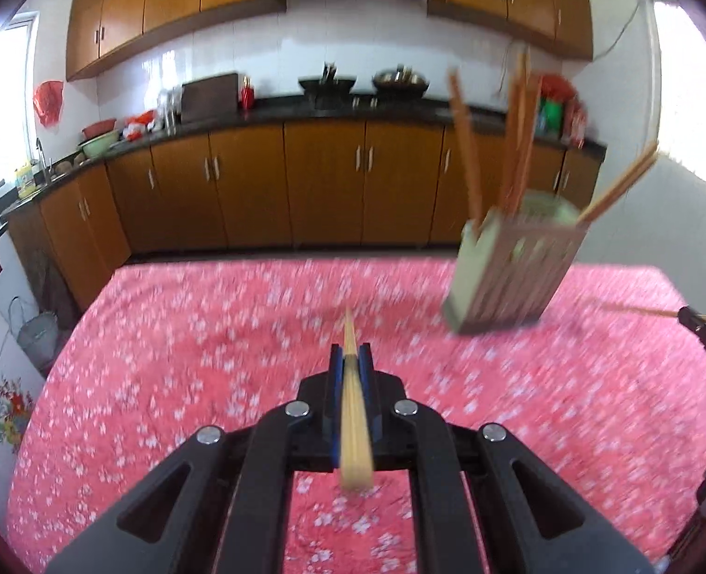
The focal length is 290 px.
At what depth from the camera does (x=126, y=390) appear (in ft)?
0.692

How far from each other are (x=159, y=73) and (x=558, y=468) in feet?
8.189

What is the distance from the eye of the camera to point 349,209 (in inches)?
55.76

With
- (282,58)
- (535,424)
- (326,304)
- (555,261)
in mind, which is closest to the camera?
(535,424)

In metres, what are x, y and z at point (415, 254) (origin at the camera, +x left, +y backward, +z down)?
(-0.345, -1.556, -0.181)

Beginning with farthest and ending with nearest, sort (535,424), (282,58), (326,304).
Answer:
(282,58)
(326,304)
(535,424)

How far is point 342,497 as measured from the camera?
0.168 m

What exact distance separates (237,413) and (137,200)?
1683 millimetres

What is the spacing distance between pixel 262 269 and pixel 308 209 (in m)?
1.095

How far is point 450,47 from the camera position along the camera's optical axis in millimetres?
1273

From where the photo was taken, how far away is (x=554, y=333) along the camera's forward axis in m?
0.294

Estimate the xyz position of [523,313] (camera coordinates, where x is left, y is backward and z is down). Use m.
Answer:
(-0.196, -0.287, 0.031)

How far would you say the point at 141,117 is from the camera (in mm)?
1328

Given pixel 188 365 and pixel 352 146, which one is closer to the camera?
pixel 188 365

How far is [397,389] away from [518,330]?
0.276 m

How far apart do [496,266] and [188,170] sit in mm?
1493

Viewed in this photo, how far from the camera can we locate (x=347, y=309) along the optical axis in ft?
1.064

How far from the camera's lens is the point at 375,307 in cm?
32.9

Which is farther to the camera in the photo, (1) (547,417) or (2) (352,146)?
(2) (352,146)

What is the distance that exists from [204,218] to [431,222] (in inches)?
48.68

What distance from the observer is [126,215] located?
1321 mm

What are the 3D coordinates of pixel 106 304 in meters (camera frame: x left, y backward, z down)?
(0.362, -0.305, 0.027)
